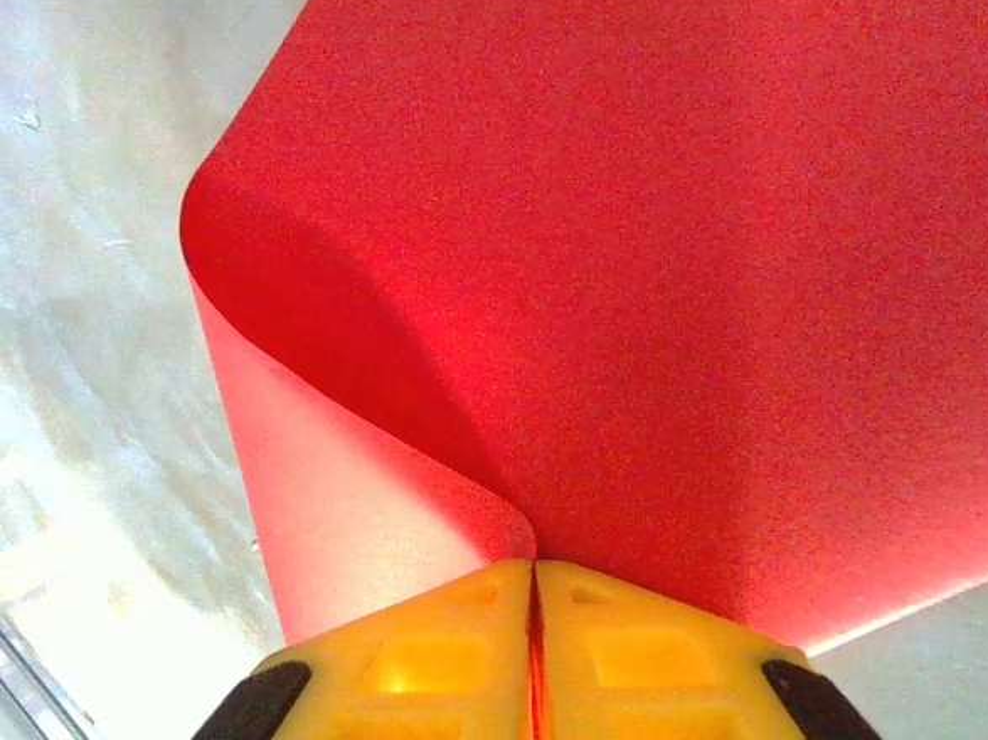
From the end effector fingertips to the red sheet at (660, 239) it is 5.3 cm.
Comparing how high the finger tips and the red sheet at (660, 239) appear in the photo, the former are lower.
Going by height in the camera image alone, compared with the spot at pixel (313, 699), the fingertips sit higher.
